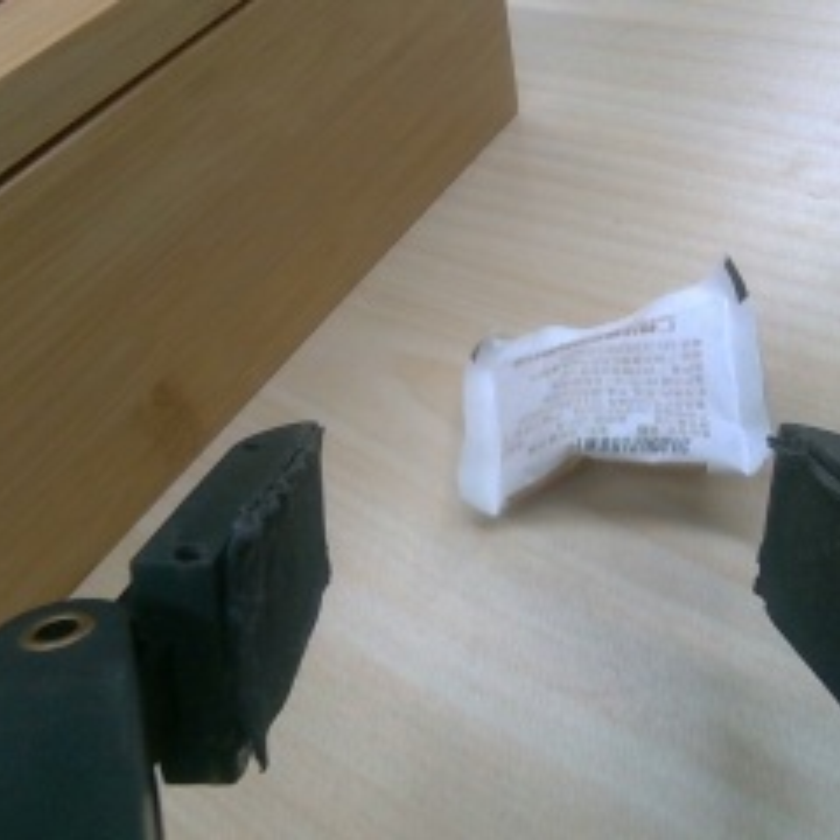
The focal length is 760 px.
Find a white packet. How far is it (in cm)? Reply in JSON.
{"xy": [638, 390], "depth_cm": 15.0}
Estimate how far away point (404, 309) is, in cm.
19.6
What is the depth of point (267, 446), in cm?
9.2
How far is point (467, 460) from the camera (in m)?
0.161
